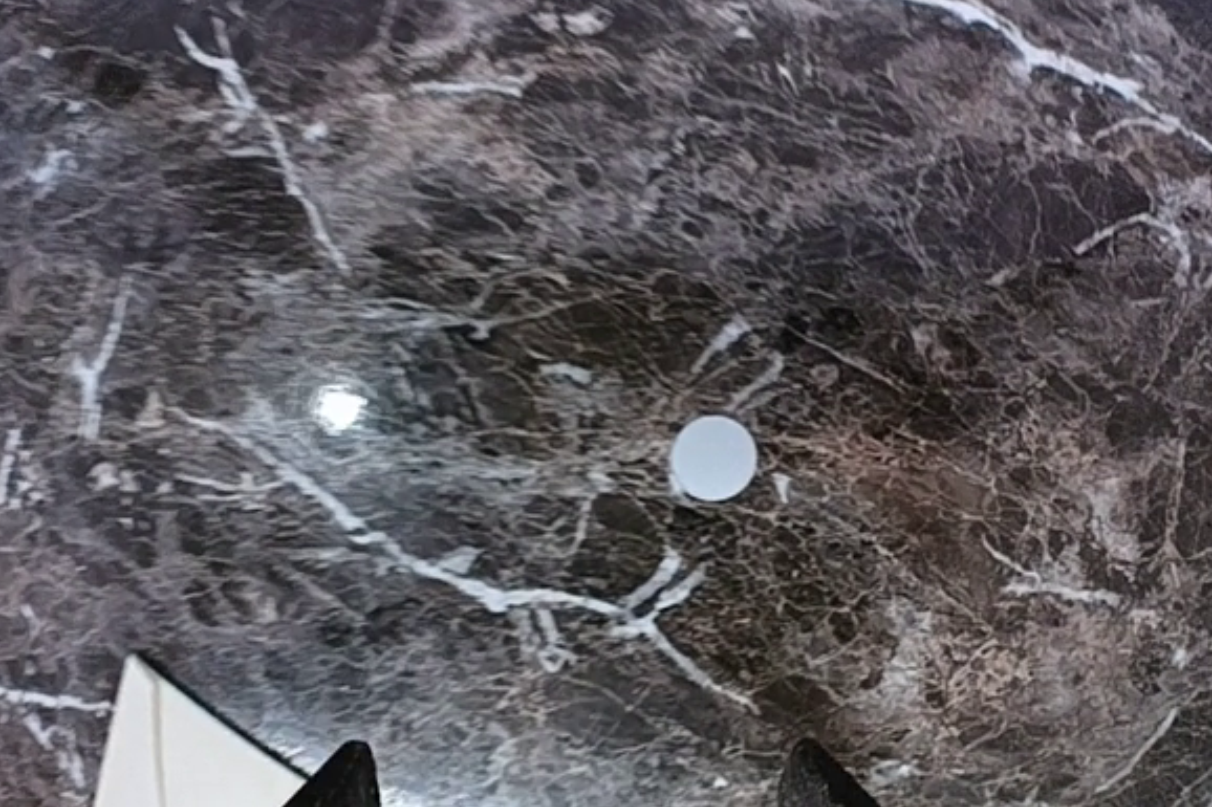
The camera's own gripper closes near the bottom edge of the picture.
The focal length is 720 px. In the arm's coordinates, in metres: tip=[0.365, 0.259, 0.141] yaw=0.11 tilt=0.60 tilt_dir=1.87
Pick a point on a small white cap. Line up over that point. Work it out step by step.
Small white cap: pixel (713, 455)
Spot straight below the gripper: (632, 640)
Offset right in the picture ≈ 0.025 m
Offset up in the picture ≈ 0.056 m
Picture right, in the arm's axes = (cos(yaw), sin(yaw)) = (cos(0.11), sin(0.11)) = (0.994, 0.110)
Picture up, in the arm's axes = (-sin(yaw), cos(yaw)) = (-0.110, 0.994)
Move = offset right * picture right + offset up * picture up = 0.025 * (0.994, 0.110) + 0.056 * (-0.110, 0.994) = (0.019, 0.058) m
Goal = tip + move = (0.365, 0.259) + (0.019, 0.058) = (0.384, 0.317) m
Distance to move = sqrt(0.019^2 + 0.058^2) = 0.061 m
Lined up before moving (within 0.02 m)? 0.061 >= 0.02, so no
